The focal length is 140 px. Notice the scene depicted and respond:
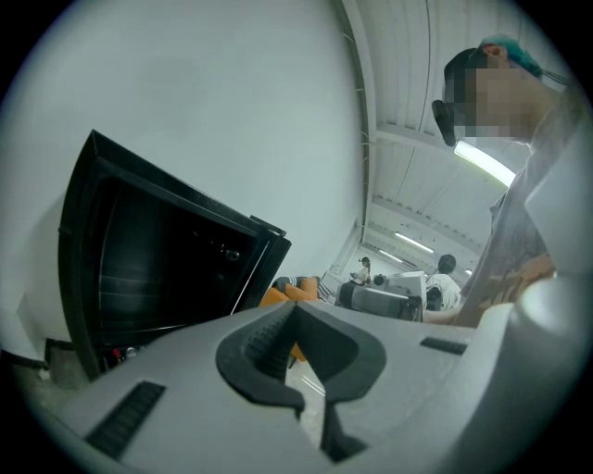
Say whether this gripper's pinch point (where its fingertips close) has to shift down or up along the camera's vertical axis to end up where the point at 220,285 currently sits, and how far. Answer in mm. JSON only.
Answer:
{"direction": "down", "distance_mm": 85}

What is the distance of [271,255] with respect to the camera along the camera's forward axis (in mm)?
336

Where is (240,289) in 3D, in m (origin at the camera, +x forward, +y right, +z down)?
(0.341, -0.149, 0.141)

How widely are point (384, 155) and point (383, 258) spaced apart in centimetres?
496.0

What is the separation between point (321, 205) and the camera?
1424 millimetres

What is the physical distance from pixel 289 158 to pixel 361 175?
191.6 cm

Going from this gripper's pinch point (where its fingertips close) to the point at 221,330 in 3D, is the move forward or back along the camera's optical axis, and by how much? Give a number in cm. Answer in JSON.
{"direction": "back", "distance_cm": 4.9}

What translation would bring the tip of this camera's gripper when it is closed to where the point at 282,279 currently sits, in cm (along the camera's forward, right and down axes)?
(131.8, -16.3, 40.1)

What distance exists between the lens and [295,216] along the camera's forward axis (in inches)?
43.58

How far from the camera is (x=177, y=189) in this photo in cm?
14.2

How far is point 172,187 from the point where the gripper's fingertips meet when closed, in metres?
0.201

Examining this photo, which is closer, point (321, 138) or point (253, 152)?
point (253, 152)

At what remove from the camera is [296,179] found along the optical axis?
3.024ft

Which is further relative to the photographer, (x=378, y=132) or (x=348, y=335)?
(x=378, y=132)

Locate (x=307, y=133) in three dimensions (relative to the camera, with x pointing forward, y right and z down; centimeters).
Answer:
(80.0, 6.8, -67.7)

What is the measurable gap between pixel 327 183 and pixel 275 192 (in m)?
0.712

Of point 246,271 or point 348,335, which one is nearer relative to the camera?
point 348,335

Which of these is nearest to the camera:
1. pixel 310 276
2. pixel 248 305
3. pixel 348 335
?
pixel 348 335

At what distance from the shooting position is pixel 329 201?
1.537 meters

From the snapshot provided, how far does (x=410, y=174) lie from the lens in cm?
180.2

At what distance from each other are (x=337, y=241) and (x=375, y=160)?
1.577 metres

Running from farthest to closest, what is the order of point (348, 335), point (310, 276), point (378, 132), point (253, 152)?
point (310, 276) → point (378, 132) → point (253, 152) → point (348, 335)

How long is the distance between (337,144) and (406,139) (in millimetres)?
911

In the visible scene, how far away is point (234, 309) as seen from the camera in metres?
0.342

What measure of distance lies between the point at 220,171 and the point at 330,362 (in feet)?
2.146

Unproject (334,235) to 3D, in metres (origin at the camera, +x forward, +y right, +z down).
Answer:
(2.330, 0.648, -0.008)

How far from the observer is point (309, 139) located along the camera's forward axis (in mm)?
840
